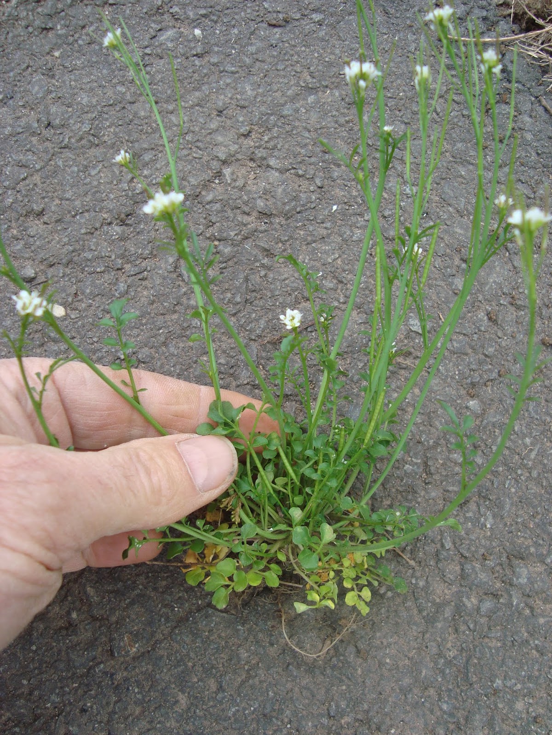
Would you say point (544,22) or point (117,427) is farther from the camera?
point (544,22)

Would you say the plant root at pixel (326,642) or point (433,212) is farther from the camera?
point (433,212)

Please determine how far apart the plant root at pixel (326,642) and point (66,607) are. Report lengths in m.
About 0.09 meters.

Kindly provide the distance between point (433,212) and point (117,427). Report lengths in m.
Approximately 0.15 meters.

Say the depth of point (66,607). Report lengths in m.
Approximately 0.29 meters.

